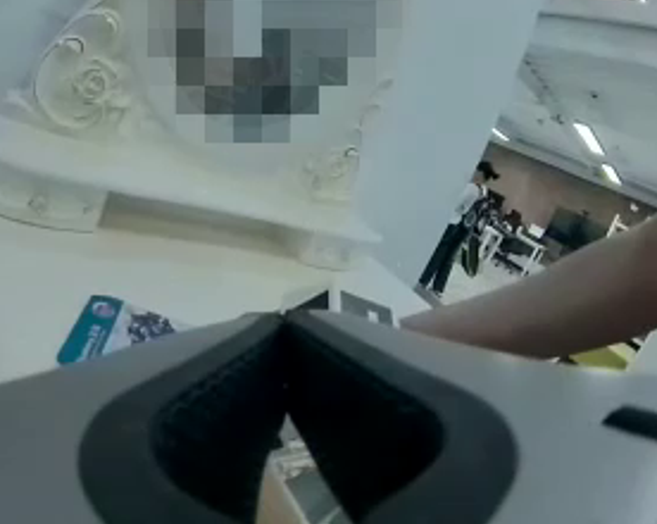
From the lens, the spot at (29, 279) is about 12.7 inches away.
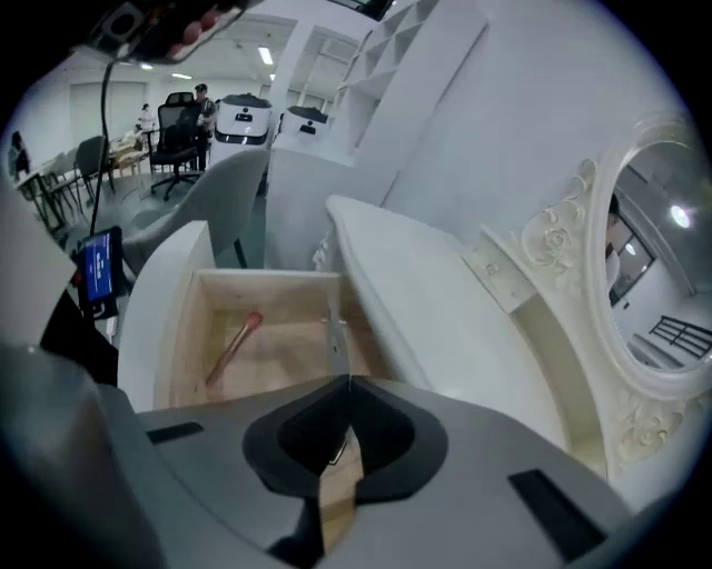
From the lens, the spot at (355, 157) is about 25.5 inches away.
